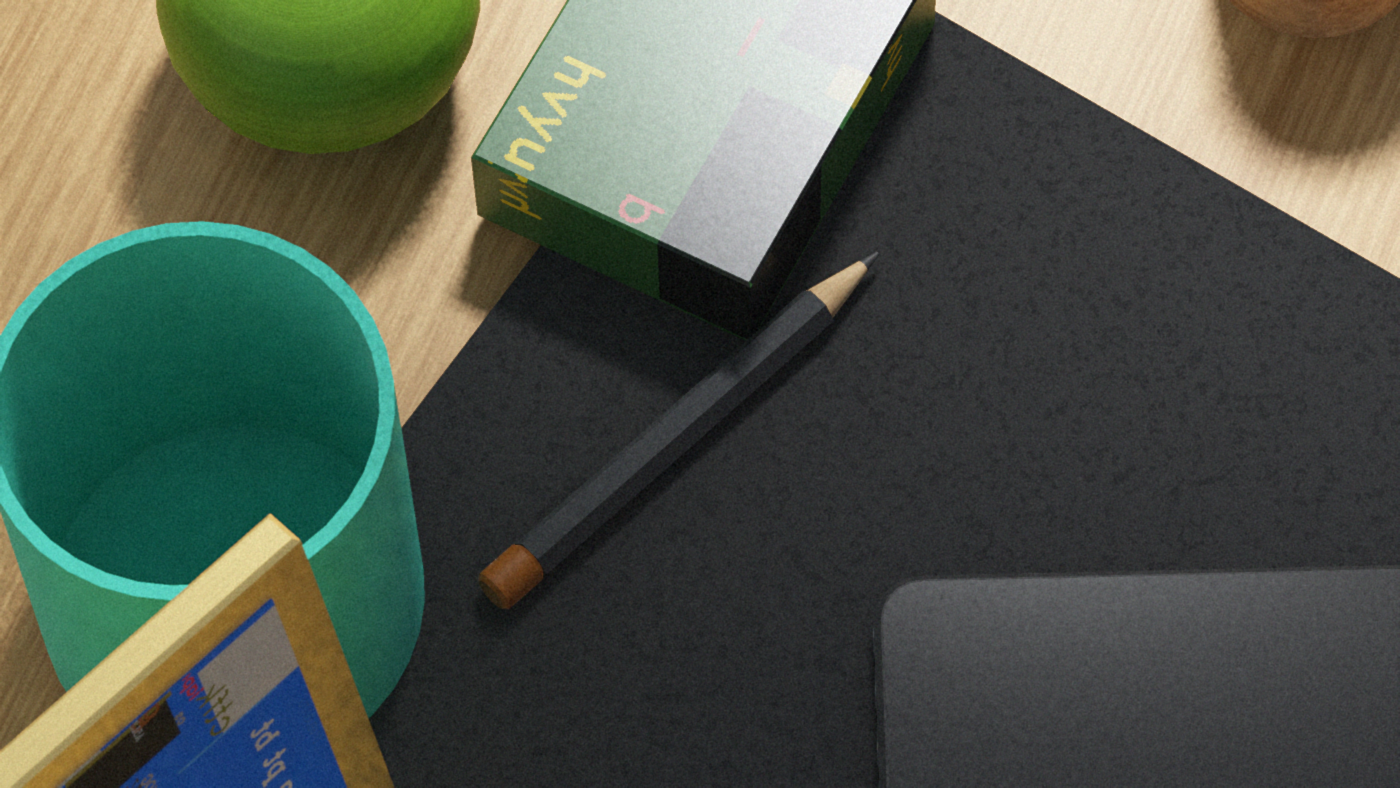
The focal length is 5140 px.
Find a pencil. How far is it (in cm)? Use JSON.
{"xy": [667, 438], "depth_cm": 110.1}
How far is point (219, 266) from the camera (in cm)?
103.8
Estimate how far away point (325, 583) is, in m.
1.011
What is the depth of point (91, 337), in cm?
104.9
